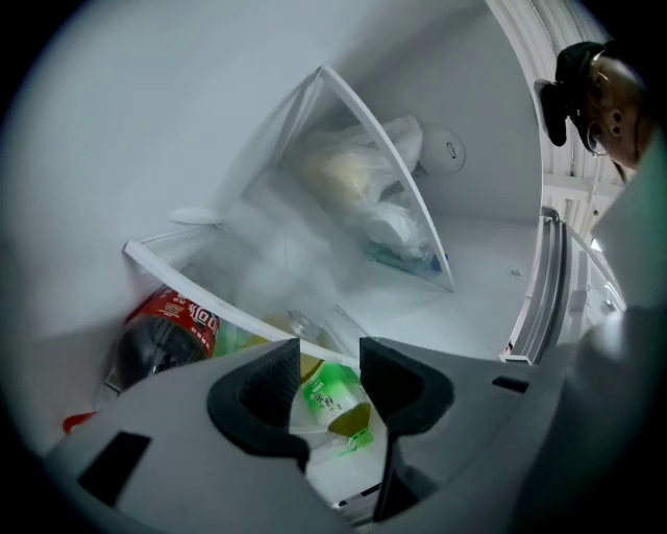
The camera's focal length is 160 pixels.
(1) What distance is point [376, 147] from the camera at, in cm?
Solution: I'd estimate 24.2 centimetres.
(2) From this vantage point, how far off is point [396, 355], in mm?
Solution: Around 65 millimetres.
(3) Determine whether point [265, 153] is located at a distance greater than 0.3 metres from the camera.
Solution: No.
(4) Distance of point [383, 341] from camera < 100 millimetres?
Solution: Yes.
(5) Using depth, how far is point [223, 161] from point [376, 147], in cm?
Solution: About 24.8 centimetres apart.
